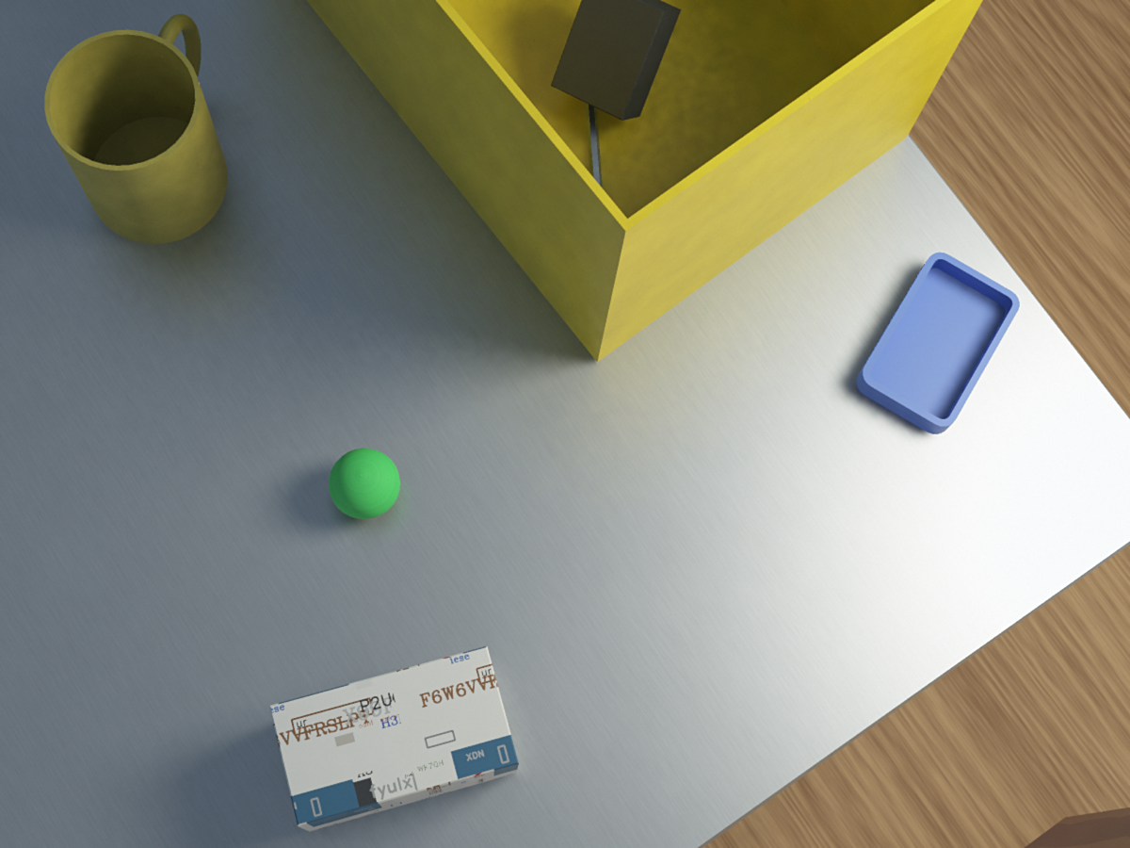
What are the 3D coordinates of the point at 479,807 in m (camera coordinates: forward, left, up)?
(1.015, 0.050, -0.225)

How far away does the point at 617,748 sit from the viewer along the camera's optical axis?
1028mm

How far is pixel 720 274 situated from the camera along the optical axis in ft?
3.649

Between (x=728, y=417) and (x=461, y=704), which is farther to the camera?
(x=728, y=417)

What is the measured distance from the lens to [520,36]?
114.8cm

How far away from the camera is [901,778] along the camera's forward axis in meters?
1.684

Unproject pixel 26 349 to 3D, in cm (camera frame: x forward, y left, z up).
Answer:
(107.7, 33.5, 4.7)

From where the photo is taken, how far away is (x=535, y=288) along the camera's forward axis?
3.620ft

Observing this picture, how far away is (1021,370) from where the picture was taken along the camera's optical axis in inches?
43.47

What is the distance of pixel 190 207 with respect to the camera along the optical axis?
106.9 centimetres

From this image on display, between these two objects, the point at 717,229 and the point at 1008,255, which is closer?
the point at 717,229

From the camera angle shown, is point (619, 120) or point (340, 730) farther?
point (619, 120)

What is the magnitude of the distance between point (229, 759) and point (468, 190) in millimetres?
381

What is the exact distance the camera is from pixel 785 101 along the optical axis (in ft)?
3.754

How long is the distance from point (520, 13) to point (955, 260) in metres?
0.330

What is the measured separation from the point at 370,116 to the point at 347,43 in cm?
4.9

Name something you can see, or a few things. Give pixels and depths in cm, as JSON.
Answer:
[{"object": "box", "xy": [615, 53], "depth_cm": 108.6}, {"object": "tray", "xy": [938, 343], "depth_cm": 110.3}]

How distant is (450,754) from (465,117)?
36.3 centimetres
